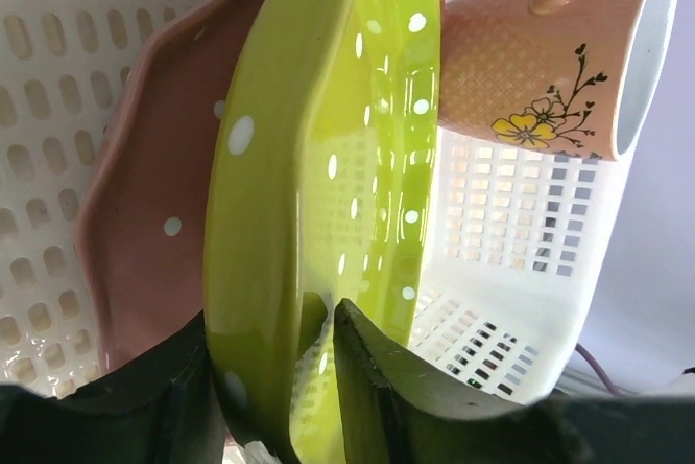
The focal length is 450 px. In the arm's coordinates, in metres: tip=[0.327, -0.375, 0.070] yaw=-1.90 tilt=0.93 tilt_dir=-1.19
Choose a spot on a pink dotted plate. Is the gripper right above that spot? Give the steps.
Pink dotted plate: pixel (143, 209)
Going straight down, the gripper lands at: (282, 309)
Error right in the image ≈ -0.024 m
Error up in the image ≈ 0.031 m
Image right, in the arm's axes = (cos(yaw), sin(yaw)) = (cos(-1.90), sin(-1.90)) = (-0.323, -0.946)
Image up, in the arm's axes = (-sin(yaw), cos(yaw)) = (0.946, -0.323)
Move = error right · image right + error up · image up = -0.024 · (-0.323, -0.946) + 0.031 · (0.946, -0.323) = (0.037, 0.013) m
New position = tip + move = (0.327, -0.375) + (0.037, 0.013) = (0.364, -0.362) m
Length of the move = √(0.037² + 0.013²) = 0.039 m
Lined up (within 0.02 m)? 0.039 ≥ 0.02, so no
